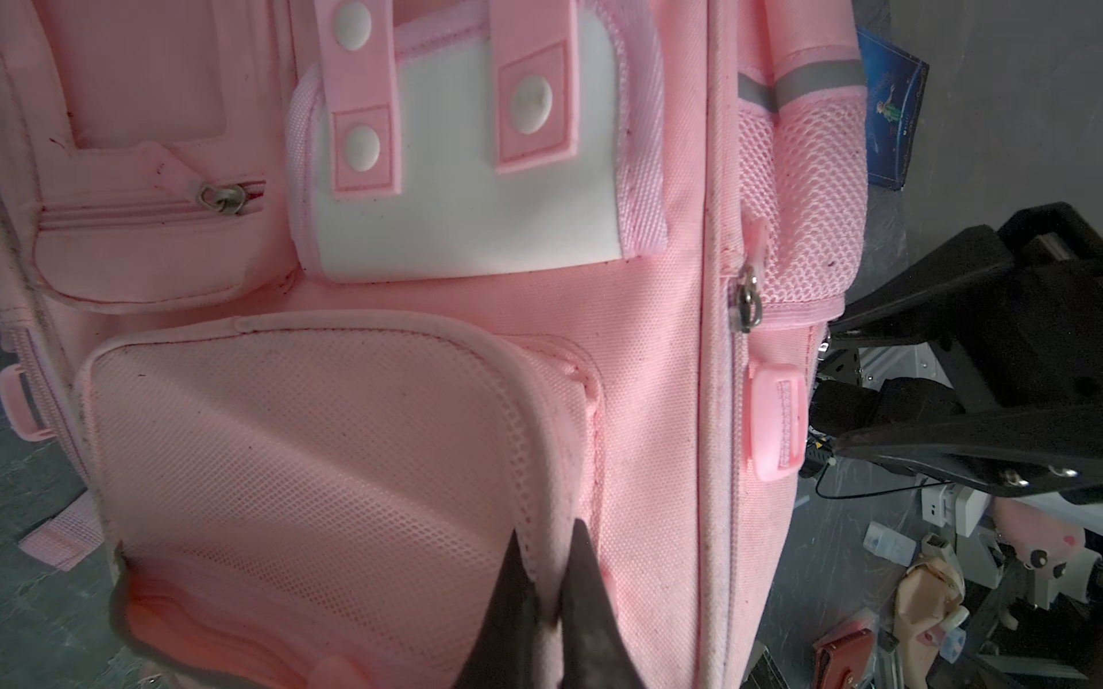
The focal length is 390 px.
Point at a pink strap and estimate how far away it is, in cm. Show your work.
Pixel: (534, 27)
Opposite edges: (495, 86), (578, 83)
Size in pixels = sqrt((578 - 495)^2 + (86 - 83)^2) = 83 px
Real size: about 2.2 cm
Distance from the camera = focal length * real size / size in pixels = 390 * 2.2 / 83 = 10.3 cm
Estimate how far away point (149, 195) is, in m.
0.137
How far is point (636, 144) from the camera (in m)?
0.097
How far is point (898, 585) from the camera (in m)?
0.647
